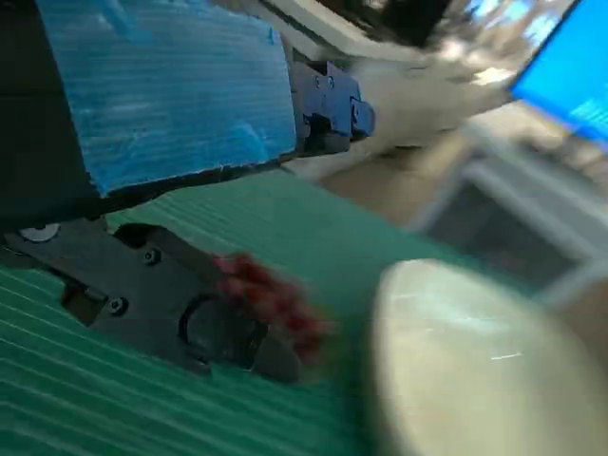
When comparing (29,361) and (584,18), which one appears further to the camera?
(584,18)

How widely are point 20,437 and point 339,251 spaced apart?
0.312 metres

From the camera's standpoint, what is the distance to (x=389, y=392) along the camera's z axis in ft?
0.817

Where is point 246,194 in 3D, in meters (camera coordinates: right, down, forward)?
(-0.063, -0.041, 0.421)

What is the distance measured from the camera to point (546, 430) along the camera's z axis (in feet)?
1.141

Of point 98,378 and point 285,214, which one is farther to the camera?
point 285,214

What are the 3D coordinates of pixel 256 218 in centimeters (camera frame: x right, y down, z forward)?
(-4.9, -1.2, 39.7)

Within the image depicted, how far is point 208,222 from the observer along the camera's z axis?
358mm

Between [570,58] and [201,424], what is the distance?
1.331 m

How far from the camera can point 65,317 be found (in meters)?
0.232

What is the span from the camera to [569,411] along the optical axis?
34.9 cm

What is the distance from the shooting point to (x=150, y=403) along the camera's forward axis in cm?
21.8

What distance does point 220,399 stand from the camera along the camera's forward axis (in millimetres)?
238

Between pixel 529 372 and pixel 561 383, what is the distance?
0.028 meters

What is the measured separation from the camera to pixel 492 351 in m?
0.395

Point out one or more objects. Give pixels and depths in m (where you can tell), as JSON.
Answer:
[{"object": "plate", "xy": [481, 360], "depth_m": 0.385}, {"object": "grapes", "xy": [271, 295]}]

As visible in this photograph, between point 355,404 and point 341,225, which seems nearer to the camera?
point 355,404
